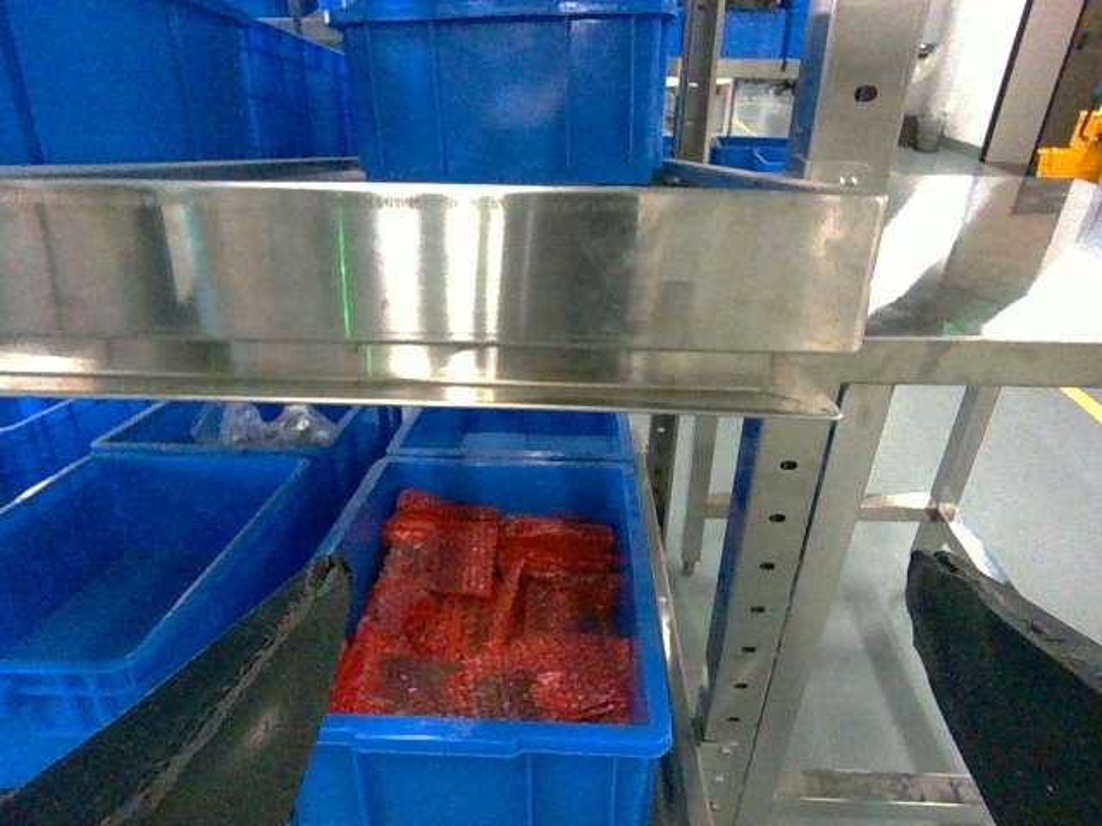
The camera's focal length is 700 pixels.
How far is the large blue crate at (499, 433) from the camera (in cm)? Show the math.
Actual size ≈ 34.5 cm
Edges: (400, 431), (631, 437)
Size in the image = sqrt((631 - 400)^2 + (437 - 431)^2) = 231 px
Depth = focal length * actual size / size in the image = 700 * 34.5 / 231 = 104.5 cm
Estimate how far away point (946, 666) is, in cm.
9.2
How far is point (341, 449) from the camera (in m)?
1.064
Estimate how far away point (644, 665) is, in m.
0.589
